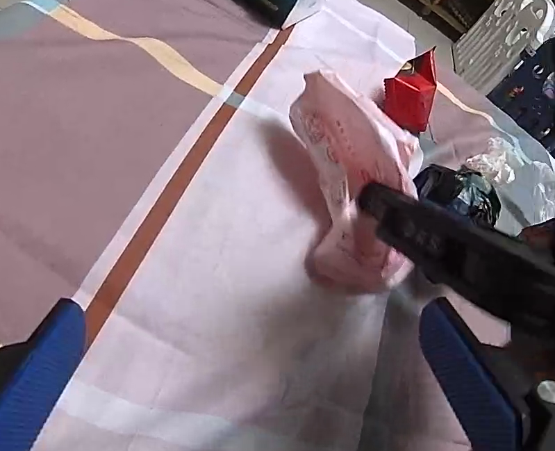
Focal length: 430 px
Question: How far from the camera would you say point (209, 174) is?
Answer: It's about 23.2 centimeters away.

Question: From where this photo was taken, how far away is point (284, 56)?
Answer: 32.5 centimeters from the camera.

Question: Which is closest to the camera between point (473, 12) and point (454, 235)?
Answer: Point (454, 235) is the nearer one.

Question: What's the distance to point (251, 32) from the camera position?
Answer: Point (251, 32) sits about 32.2 centimeters away.

Question: Depth of point (28, 231) from the viewer?
Answer: Somewhere near 16.6 centimeters.

